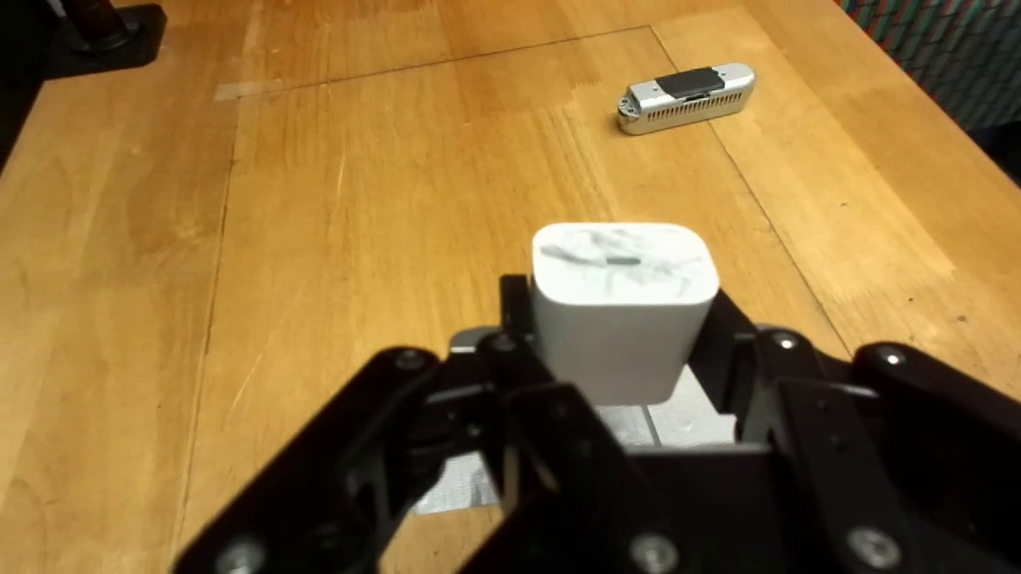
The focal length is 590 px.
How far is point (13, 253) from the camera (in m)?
0.343
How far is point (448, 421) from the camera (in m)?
0.116
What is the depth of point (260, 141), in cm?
39.2
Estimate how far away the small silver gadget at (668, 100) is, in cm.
37.1
